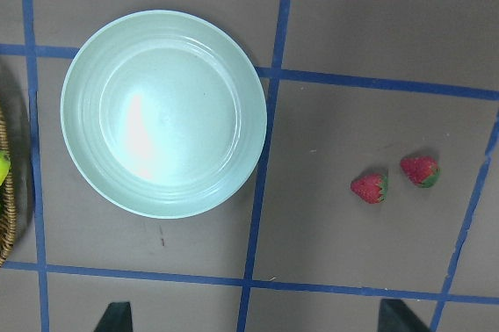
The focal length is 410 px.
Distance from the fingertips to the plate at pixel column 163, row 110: 11.7 inches.
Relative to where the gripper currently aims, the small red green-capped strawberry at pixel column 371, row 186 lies 5.2 inches to the right and 0.3 inches up.
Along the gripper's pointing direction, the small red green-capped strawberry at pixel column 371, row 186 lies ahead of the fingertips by 10.8 inches.
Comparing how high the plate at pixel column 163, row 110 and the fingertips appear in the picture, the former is higher.
